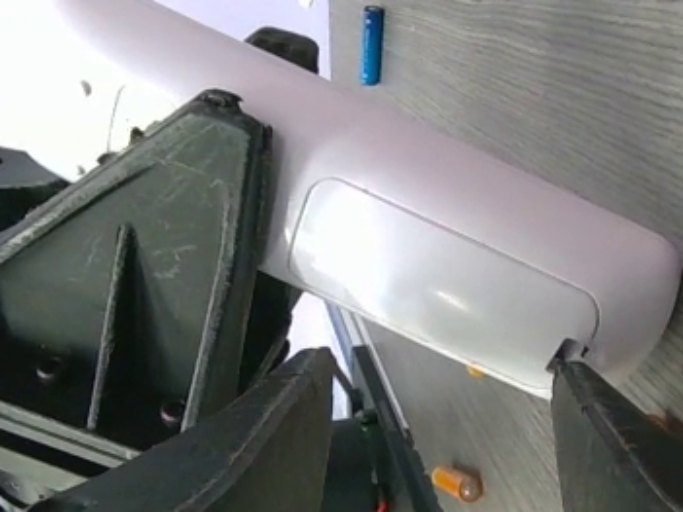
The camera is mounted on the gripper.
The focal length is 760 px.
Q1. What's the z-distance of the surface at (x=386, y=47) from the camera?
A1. I'd say 398 mm.

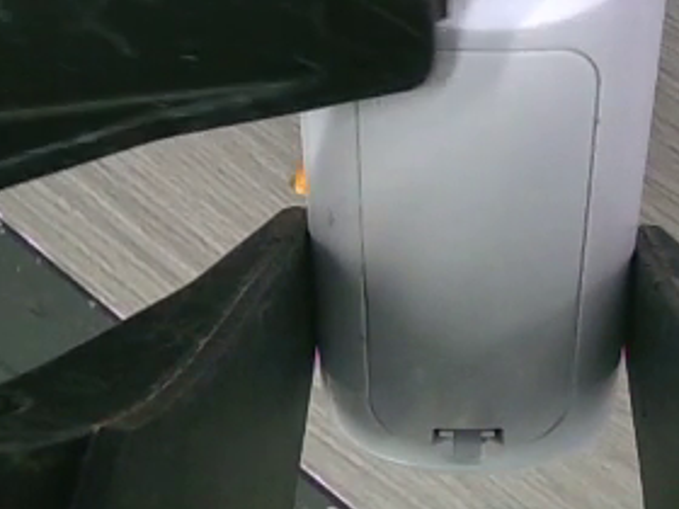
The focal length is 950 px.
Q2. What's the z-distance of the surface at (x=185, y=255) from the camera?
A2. I'd say 346 mm.

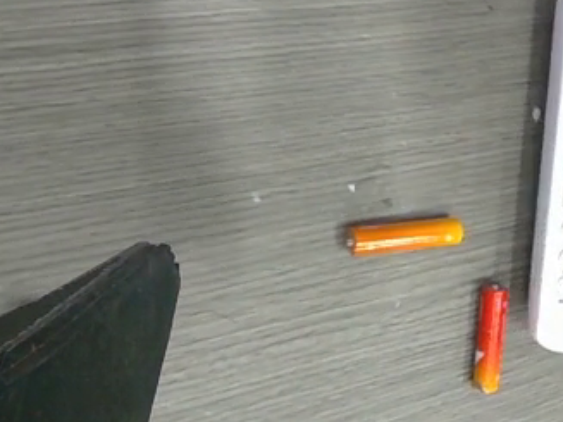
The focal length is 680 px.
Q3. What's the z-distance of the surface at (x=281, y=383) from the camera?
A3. I'd say 249 mm.

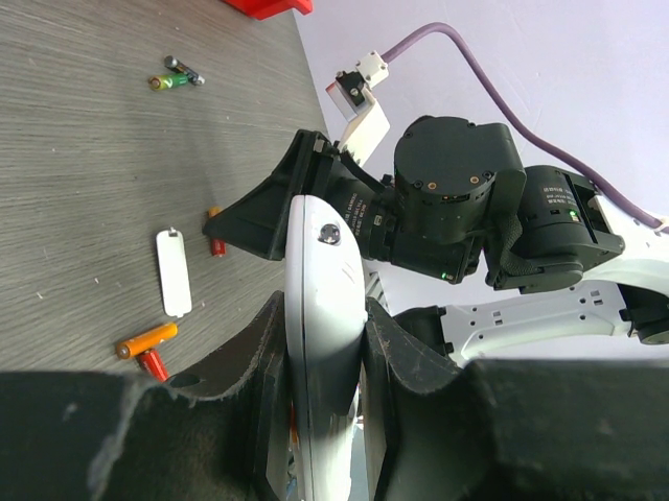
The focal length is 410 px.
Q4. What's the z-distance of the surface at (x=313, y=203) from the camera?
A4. I'd say 114 mm.

